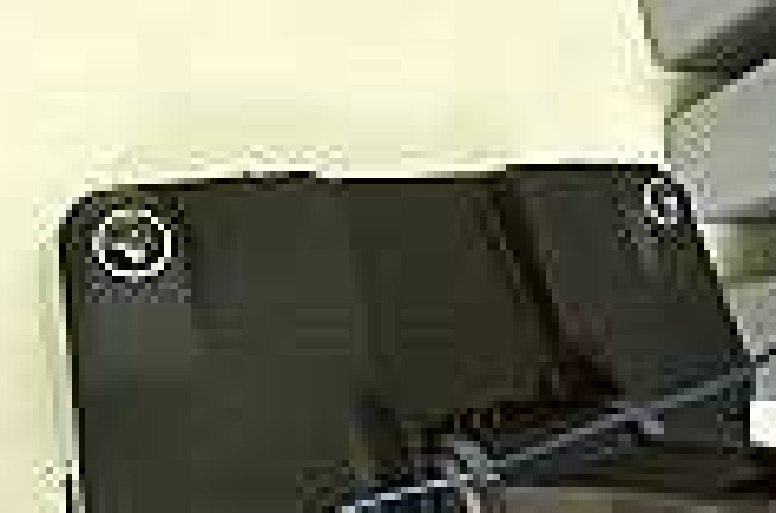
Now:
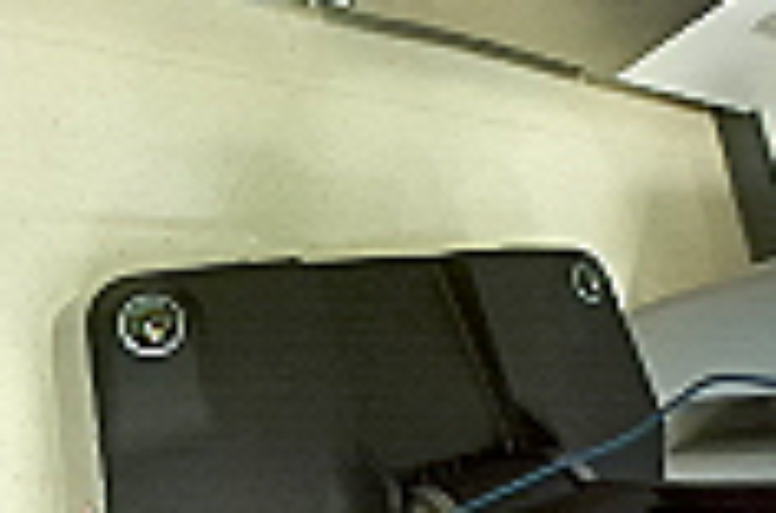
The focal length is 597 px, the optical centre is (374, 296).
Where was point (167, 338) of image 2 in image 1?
[151, 260]
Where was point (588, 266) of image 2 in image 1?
[662, 182]
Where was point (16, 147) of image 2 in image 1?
[17, 62]
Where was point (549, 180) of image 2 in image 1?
[618, 98]
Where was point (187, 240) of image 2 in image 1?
[204, 164]
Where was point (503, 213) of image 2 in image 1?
[563, 135]
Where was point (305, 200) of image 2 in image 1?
[336, 120]
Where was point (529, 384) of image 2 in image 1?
[586, 322]
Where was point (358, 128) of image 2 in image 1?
[397, 38]
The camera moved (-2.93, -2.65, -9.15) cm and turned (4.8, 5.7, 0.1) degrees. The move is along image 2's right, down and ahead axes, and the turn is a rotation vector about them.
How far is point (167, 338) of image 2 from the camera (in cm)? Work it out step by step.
In image 1: (151, 260)
Lens distortion: small
With the camera's turn undone = (151, 260) rotated by (-4.8, -5.7, -0.1) degrees = (81, 310)
Disparity in x = 81 - 167 = -86 px
Pixels from centre = 81 - 374 = -293 px
Depth = (focal length · move right - pixels from centre · move ahead) / disparity = (597 · (-2.93) - (-293) · (-9.15)) / (-86) = (-1749.21 - 2680.95) / (-86) = -4430.16 / (-86) = 51.5 cm
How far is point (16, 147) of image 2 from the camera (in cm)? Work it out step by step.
In image 1: (17, 62)
Lens distortion: small
With the camera's turn undone = (17, 62) rotated by (-4.8, -5.7, -0.1) degrees = (-57, 105)
Disparity in x = -57 - 16 = -73 px
Pixels from centre = -57 - 374 = -431 px
Depth = (focal length · move right - pixels from centre · move ahead) / disparity = (597 · (-2.93) - (-431) · (-9.15)) / (-73) = (-1749.21 - 3943.65) / (-73) = -5692.86 / (-73) = 78.0 cm
